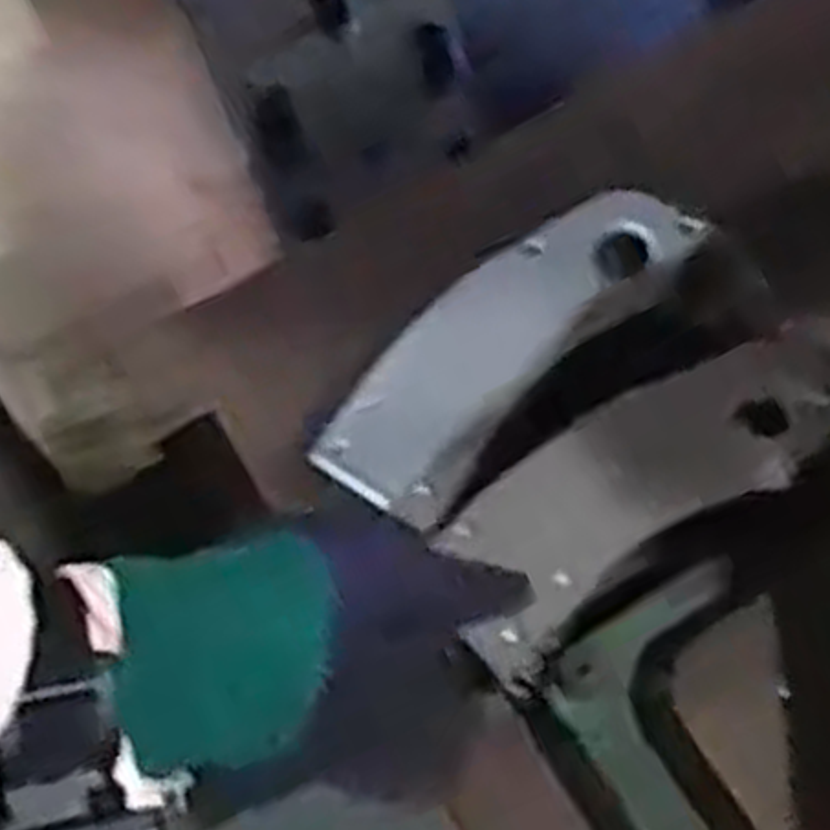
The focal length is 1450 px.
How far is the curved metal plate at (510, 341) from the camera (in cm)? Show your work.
Opposite edges: (651, 195), (355, 494)
Physical size ≈ 17.4 cm
Size in pixels = sqrt((651 - 355)^2 + (494 - 195)^2) = 421 px
Distance = focal length * physical size / size in pixels = 1450 * 17.4 / 421 = 59.9 cm
